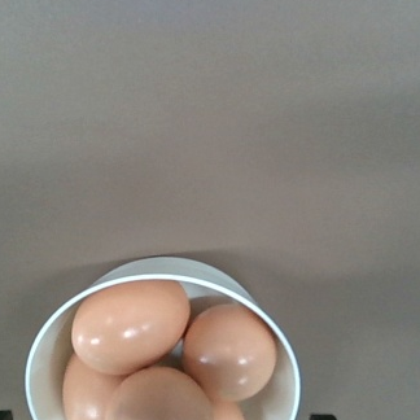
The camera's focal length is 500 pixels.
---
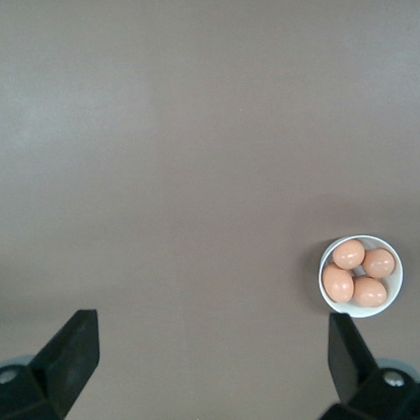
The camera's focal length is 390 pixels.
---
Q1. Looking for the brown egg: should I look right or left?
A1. right

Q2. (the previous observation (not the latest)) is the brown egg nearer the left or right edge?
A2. left

